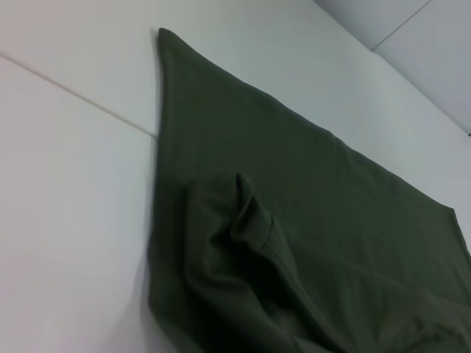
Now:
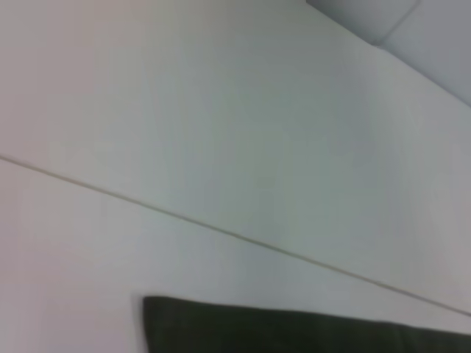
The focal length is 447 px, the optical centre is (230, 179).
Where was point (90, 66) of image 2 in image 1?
[121, 13]
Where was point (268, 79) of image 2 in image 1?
[279, 59]
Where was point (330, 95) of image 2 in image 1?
[332, 85]
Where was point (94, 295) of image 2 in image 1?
[126, 215]
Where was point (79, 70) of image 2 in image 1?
[112, 14]
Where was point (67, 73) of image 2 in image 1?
[101, 15]
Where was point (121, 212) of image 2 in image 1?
[150, 148]
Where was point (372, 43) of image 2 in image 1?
[368, 48]
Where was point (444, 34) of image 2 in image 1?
[436, 46]
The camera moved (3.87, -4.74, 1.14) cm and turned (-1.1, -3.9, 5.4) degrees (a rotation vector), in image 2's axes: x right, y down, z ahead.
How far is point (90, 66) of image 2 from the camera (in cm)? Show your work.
In image 1: (121, 13)
Lens distortion: small
With the camera's turn undone = (121, 13) rotated by (1.1, 3.9, -5.4) degrees = (137, 15)
Parallax in y = 15 - 66 = -51 px
Pixels from centre = 15 - 179 = -164 px
Depth = (focal length · move down - pixels from centre · move ahead) / parallax = (447 · (-4.74) - (-164) · 1.14) / (-51) = (-2118.78 - (-186.96)) / (-51) = -1931.82 / (-51) = 37.9 cm
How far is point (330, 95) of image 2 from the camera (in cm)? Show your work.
In image 1: (332, 85)
Lens distortion: small
With the camera's turn undone = (332, 85) rotated by (1.1, 3.9, -5.4) degrees = (355, 63)
Parallax in y = 63 - 95 = -32 px
Pixels from centre = 63 - 179 = -116 px
Depth = (focal length · move down - pixels from centre · move ahead) / parallax = (447 · (-4.74) - (-116) · 1.14) / (-32) = (-2118.78 - (-132.24)) / (-32) = -1986.54 / (-32) = 62.1 cm
